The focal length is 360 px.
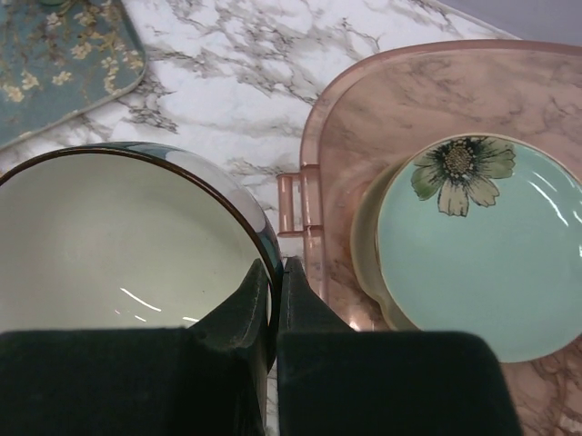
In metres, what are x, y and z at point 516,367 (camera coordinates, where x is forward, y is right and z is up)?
(0.354, 0.223, -0.148)

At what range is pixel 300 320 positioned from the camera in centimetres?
8.4

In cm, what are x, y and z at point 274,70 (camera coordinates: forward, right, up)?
(44.7, -2.4, 18.8)

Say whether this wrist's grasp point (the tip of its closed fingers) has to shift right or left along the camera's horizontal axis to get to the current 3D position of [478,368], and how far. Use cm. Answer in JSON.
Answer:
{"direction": "right", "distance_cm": 2.3}

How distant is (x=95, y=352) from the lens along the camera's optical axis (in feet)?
0.108

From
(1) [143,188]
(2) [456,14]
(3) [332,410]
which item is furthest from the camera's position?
(2) [456,14]

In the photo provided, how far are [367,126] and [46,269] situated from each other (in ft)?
1.186

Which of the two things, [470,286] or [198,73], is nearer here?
[470,286]

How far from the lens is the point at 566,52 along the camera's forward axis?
443 mm

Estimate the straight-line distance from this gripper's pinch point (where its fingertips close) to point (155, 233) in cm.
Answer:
5.9

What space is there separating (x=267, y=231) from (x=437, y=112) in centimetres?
37.3

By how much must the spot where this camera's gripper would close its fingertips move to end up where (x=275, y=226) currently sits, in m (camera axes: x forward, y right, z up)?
(0.244, -0.014, 0.012)

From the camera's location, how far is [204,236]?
0.529ft

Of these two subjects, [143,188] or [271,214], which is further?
[271,214]

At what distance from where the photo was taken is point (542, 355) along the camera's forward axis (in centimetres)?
28.4

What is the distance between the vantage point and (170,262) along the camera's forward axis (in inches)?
6.49

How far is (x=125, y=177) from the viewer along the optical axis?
0.141 m

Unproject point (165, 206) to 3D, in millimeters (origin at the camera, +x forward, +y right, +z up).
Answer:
(155, -56, 6)

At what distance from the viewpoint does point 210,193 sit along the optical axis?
118mm

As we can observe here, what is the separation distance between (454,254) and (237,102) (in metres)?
0.299

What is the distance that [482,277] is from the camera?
315 mm

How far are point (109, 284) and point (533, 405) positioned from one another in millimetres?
397

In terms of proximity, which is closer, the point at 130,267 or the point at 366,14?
the point at 130,267

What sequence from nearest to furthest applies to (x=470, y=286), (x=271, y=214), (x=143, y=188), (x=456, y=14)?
(x=143, y=188), (x=470, y=286), (x=271, y=214), (x=456, y=14)

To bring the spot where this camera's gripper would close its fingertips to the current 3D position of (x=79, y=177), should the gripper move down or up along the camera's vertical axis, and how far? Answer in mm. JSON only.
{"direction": "up", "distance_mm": 36}

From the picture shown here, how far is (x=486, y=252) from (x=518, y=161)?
0.301 ft

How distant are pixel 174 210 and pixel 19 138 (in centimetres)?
39.3
